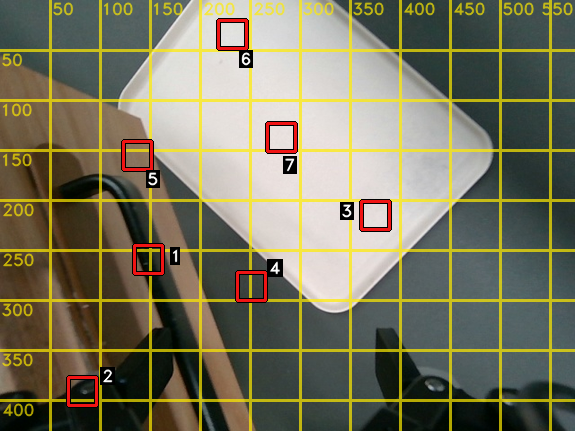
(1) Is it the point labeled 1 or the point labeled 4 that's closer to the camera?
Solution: Pretty sure it's the point labeled 1.
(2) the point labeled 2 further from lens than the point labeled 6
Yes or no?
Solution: No
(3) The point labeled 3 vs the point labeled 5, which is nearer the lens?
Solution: That's the point labeled 5.
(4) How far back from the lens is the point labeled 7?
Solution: Roughly 413 millimetres from the viewpoint.
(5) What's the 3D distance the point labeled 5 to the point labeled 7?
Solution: Approximately 191 millimetres.
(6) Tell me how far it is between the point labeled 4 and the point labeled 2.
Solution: Around 335 millimetres.
